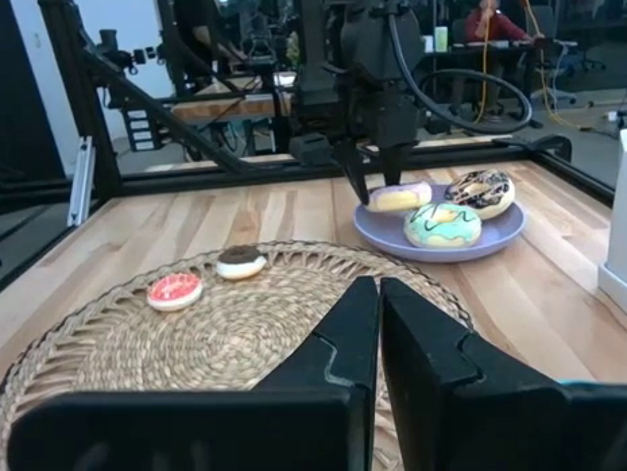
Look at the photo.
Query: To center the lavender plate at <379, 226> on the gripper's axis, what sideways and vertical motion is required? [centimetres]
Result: right by 3.1 cm, down by 12.7 cm
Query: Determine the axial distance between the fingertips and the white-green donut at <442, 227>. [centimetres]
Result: 34.2 cm
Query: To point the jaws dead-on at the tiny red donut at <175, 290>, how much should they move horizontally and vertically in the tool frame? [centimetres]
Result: left by 16.8 cm, down by 14.1 cm
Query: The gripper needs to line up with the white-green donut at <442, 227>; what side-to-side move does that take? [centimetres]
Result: right by 9.3 cm
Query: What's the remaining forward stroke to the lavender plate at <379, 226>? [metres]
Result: 0.404 m
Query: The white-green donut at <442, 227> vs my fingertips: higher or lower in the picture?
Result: higher
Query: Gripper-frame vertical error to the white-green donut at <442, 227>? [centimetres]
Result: down by 10.6 cm
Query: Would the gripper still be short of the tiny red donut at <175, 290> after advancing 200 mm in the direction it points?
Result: yes
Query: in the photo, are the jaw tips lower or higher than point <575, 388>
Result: higher
